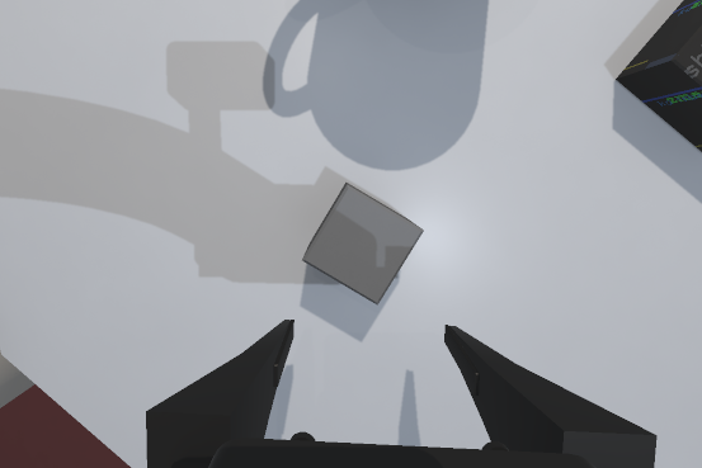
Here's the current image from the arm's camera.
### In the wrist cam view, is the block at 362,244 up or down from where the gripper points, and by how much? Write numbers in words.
Up by three centimetres

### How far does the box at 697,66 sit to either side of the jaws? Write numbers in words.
Right by fourteen centimetres

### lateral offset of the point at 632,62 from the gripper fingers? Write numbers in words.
Right by fourteen centimetres

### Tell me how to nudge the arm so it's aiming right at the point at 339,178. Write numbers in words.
Left by one centimetre / up by six centimetres

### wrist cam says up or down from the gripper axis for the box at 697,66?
Up

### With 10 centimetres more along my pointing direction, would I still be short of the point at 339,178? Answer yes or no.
No

